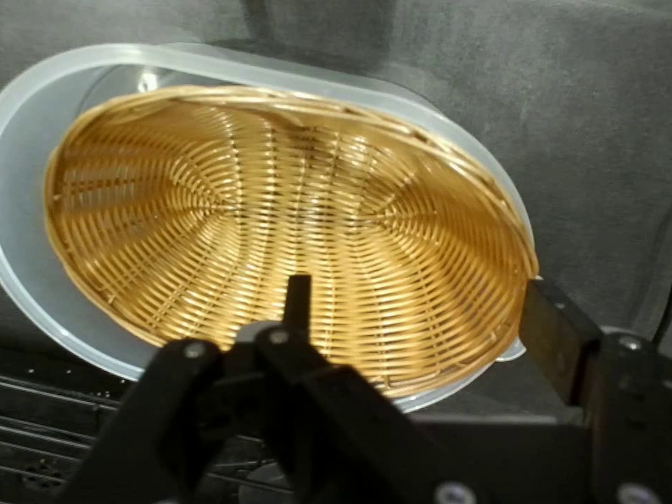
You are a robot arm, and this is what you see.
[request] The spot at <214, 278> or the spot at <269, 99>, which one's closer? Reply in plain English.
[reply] Between the spot at <269, 99> and the spot at <214, 278>, the one closer to the camera is the spot at <269, 99>.
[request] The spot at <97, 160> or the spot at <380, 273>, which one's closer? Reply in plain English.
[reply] Between the spot at <380, 273> and the spot at <97, 160>, the one closer to the camera is the spot at <97, 160>.
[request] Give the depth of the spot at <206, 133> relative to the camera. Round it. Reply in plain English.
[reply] In this image, the depth of the spot at <206, 133> is roughly 26cm.
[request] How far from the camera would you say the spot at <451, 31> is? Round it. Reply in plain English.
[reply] The spot at <451, 31> lies at roughly 25cm from the camera.
